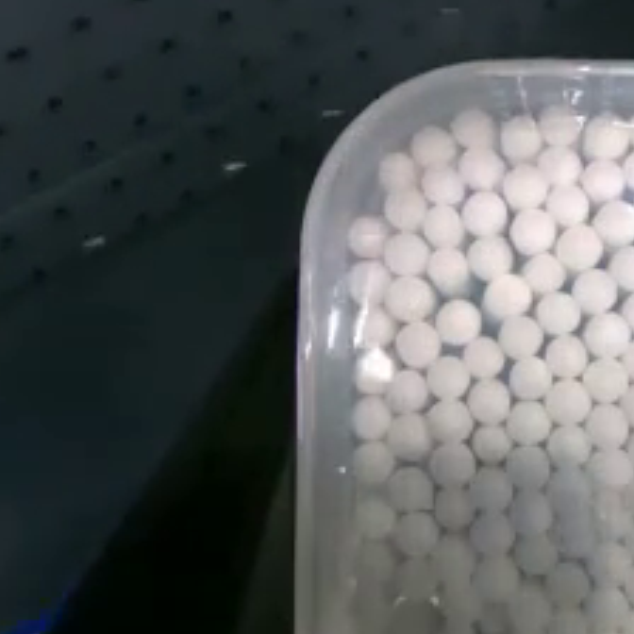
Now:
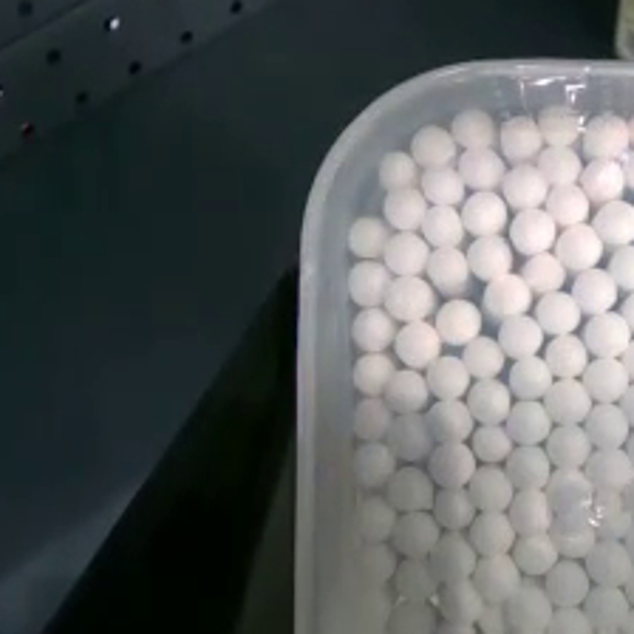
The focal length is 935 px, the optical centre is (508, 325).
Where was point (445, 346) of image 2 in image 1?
moved
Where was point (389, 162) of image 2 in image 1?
moved
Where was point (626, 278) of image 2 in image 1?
moved
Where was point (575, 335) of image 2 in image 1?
moved
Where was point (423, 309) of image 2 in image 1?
moved
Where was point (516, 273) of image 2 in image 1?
moved
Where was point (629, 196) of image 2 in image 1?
moved
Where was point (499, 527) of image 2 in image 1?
moved
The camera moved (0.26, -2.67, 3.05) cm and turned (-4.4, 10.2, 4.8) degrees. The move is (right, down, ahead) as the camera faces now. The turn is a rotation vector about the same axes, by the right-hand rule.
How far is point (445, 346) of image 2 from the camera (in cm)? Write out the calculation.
In image 1: it moved, so can't triangulate
Estimated depth: about 10.7 cm
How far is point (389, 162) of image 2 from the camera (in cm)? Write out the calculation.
In image 1: it moved, so can't triangulate
Estimated depth: about 10.7 cm
